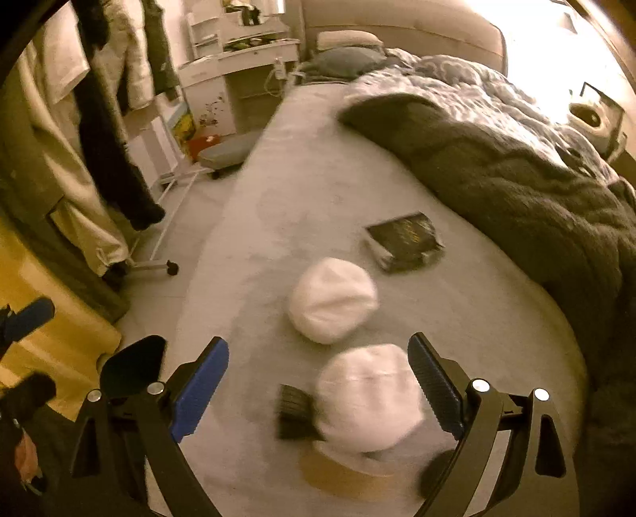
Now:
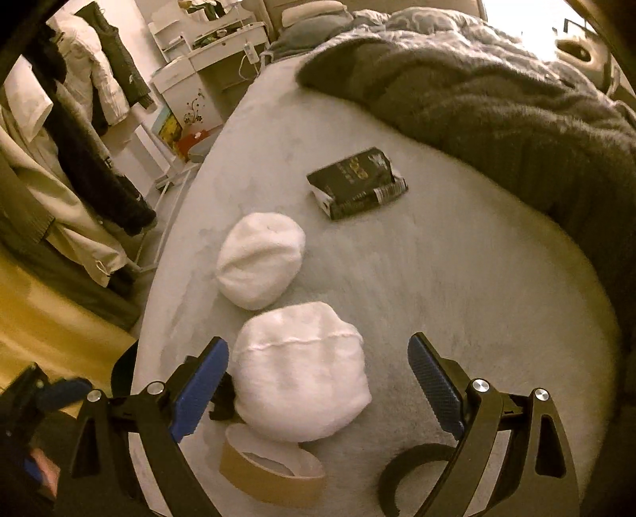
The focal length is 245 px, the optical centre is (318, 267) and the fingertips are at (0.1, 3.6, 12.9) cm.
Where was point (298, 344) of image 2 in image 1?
[384, 376]
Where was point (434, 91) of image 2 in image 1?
[473, 168]
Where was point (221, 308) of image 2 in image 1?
[281, 336]
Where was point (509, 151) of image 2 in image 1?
[526, 236]
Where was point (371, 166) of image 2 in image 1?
[420, 230]
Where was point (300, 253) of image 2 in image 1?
[376, 303]
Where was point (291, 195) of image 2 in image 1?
[345, 239]
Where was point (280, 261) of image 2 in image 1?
[362, 308]
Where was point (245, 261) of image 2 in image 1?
[332, 304]
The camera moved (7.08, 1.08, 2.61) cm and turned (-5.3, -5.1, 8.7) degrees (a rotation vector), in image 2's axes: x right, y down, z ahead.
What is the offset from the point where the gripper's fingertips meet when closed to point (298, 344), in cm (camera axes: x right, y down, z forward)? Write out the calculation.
Match in image 1: (384, 376)
Lens distortion: too large to triangulate
Depth by eye ≈ 10.9 cm
Right of the camera = (x - centre x) × depth / focal length = (298 - 318) × 10.9 / 245 = -0.9 cm
Down from the camera = (y - centre y) × depth / focal length = (344 - 267) × 10.9 / 245 = 3.4 cm
From the fingertips = (right, down, depth) - fingertips = (-0.9, 3.4, 10.9) - (0.1, 3.6, 12.9) = (-1.0, -0.2, -2.0) cm
Between the fingers? yes
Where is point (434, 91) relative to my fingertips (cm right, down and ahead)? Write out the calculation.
Match in image 1: (473, 168)
Lens distortion: too large to triangulate
Depth by eye ≈ 18.6 cm
Right of the camera ≈ 12.3 cm
Down from the camera ≈ -18.6 cm
From the fingertips = (right, down, depth) - fingertips = (12.3, -18.6, 18.6) - (0.1, 3.6, 12.9) = (12.2, -22.2, 5.7) cm
Between the fingers? no
